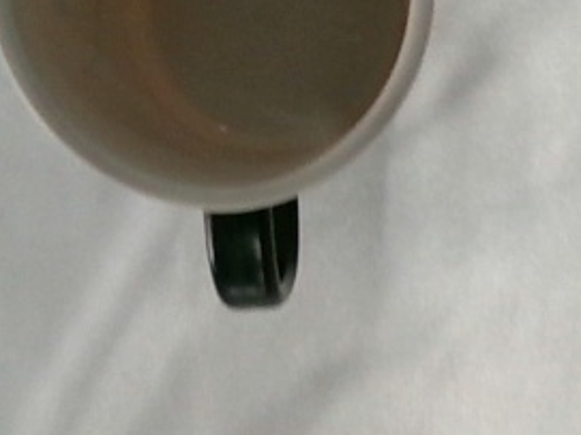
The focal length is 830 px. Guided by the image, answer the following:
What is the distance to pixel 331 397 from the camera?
27.7 cm

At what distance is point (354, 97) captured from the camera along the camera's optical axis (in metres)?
0.252

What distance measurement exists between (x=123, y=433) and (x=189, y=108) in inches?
4.46

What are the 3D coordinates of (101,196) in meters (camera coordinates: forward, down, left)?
(0.275, -0.007, 0.058)

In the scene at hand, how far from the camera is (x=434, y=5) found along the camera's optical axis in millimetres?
248

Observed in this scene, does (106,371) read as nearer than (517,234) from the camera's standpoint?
No

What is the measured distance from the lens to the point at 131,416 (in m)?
0.286

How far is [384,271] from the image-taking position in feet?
0.878

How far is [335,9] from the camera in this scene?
246 mm

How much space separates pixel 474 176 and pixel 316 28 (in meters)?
0.067

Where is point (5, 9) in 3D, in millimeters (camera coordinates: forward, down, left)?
(207, -49, 66)

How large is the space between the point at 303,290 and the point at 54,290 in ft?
0.264

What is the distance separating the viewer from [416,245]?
0.265 m

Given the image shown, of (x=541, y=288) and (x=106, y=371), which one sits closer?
(x=541, y=288)

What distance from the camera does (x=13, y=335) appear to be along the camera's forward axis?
0.937 ft

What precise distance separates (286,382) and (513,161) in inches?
4.10

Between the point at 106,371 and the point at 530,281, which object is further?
the point at 106,371

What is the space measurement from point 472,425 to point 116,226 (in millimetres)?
134

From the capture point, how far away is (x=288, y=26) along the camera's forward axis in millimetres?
248

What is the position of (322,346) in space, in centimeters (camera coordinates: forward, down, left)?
(27.4, 4.2, -1.1)

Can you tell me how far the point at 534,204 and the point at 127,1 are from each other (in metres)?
0.136
